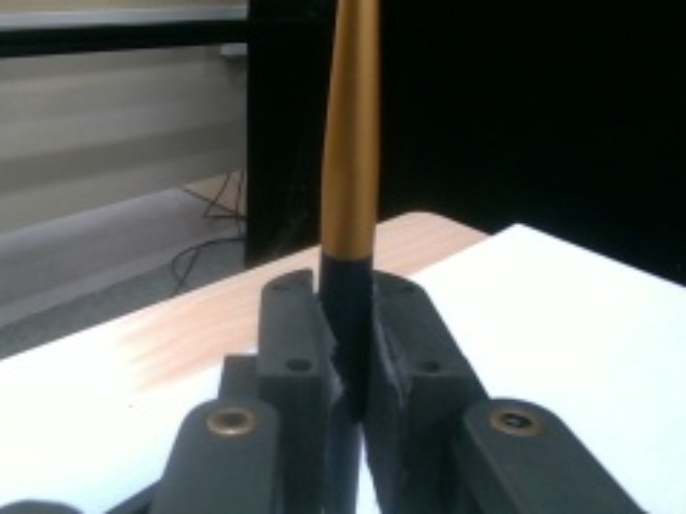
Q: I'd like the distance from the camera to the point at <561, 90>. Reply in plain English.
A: Maybe 118 cm.
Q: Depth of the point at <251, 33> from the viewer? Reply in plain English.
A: Estimated at 122 cm.
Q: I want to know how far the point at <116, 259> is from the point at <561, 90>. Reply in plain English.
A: I get 127 cm.
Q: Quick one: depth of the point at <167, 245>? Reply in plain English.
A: About 193 cm.
